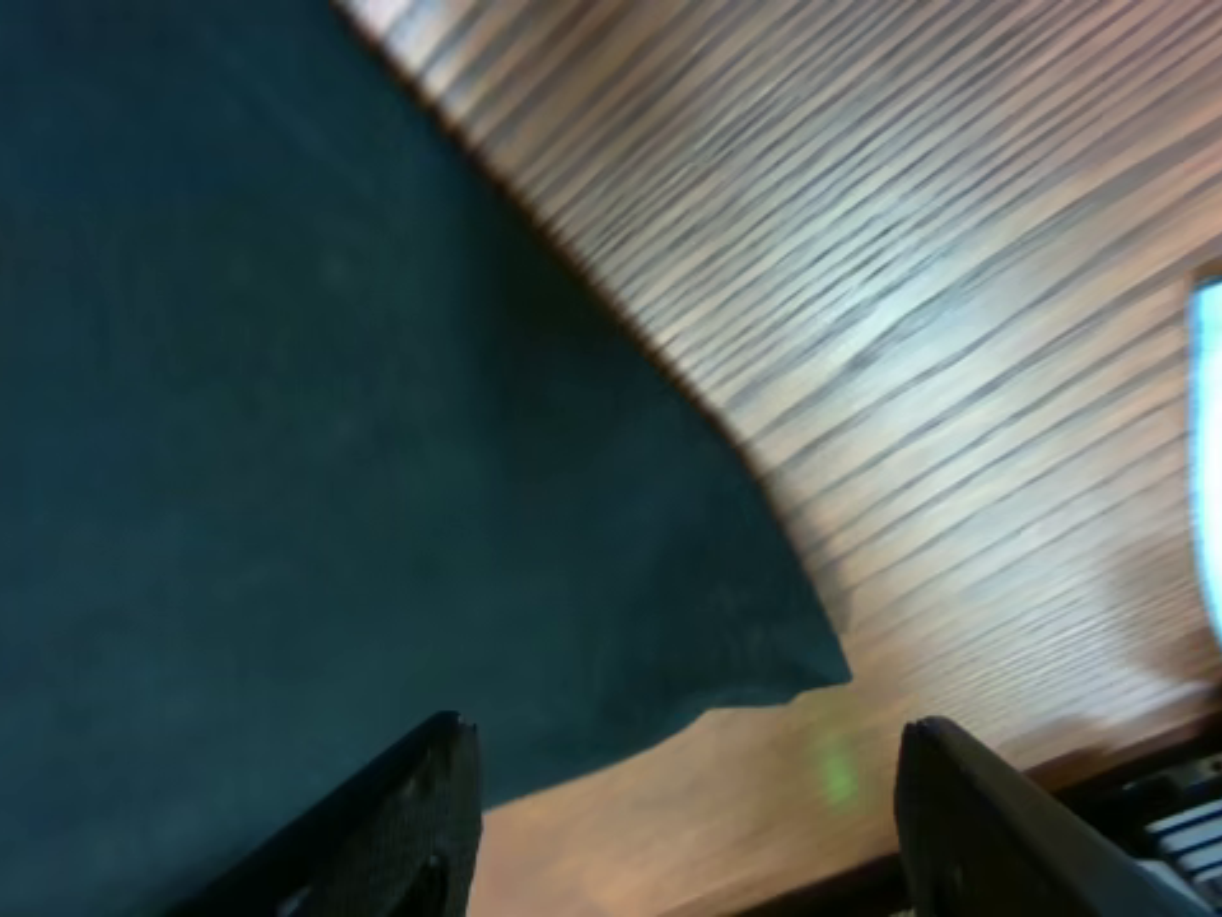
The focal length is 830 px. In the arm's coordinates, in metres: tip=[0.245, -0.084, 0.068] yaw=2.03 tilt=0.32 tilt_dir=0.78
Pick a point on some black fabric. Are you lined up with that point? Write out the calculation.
Black fabric: at (314, 495)
Spot straight below the gripper: (647, 368)
Gap right in the picture ~ -0.067 m
Gap up in the picture ~ -0.026 m
Picture right, in the arm's axes = (cos(yaw), sin(yaw)) = (cos(2.03), sin(2.03)) = (-0.443, 0.896)
Picture up, in the arm's axes = (-sin(yaw), cos(yaw)) = (-0.896, -0.443)
Move = gap right * picture right + gap up * picture up = -0.067 * (-0.443, 0.896) + (-0.026) * (-0.896, -0.443) = (0.053, -0.049) m
Target = tip + move = (0.245, -0.084) + (0.053, -0.049) = (0.298, -0.133) m
Length of the move = sqrt(0.053**2 + (-0.049)**2) = 0.072 m
Lined up (within 0.02 m)? 0.072 >= 0.02, so no
